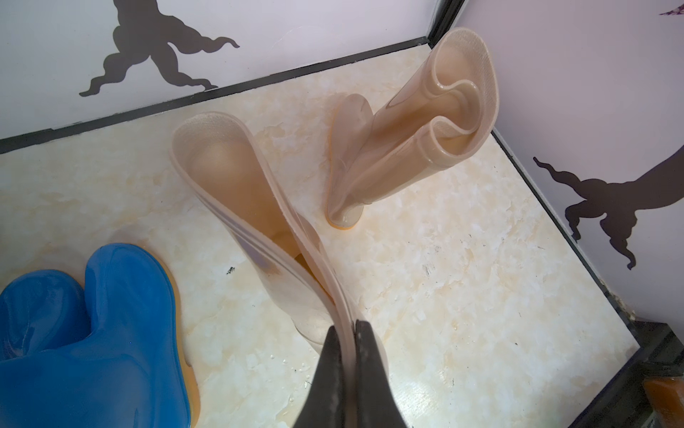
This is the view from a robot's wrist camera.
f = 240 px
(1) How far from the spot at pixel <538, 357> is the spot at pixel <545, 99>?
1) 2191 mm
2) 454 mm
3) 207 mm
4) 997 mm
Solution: 2) 454 mm
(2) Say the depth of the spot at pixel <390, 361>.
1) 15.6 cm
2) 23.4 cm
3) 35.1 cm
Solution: 3) 35.1 cm
